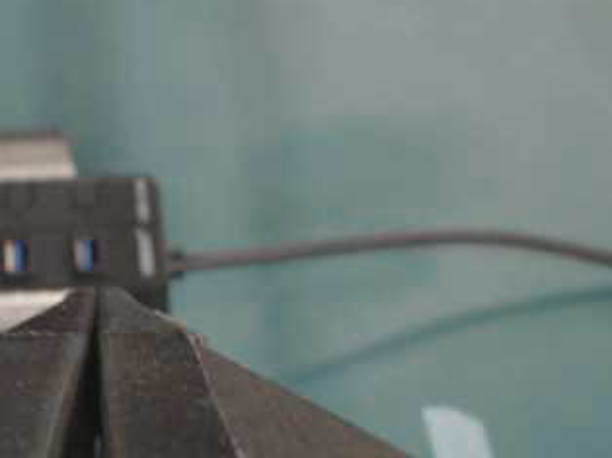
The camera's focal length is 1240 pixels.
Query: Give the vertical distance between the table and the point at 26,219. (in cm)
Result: 6 cm
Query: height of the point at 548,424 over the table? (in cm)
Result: 0 cm
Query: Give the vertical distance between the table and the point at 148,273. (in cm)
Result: 6 cm
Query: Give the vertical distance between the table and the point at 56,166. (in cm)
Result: 5 cm
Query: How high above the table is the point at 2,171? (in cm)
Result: 5 cm
